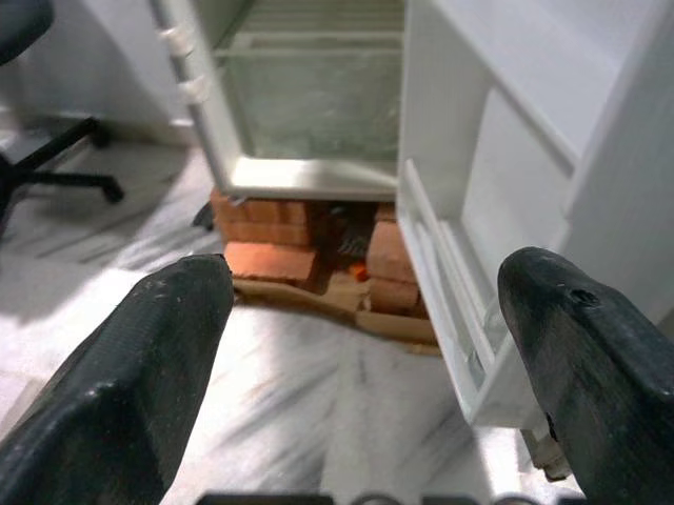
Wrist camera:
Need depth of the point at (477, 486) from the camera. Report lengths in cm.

68.7 centimeters.

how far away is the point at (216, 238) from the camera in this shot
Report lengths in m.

1.094 meters.

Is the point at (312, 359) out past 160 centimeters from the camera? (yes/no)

No.

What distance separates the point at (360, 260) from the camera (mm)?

970 millimeters.

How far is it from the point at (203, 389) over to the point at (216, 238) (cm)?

104.9 centimeters.

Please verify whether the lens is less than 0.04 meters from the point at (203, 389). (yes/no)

No.

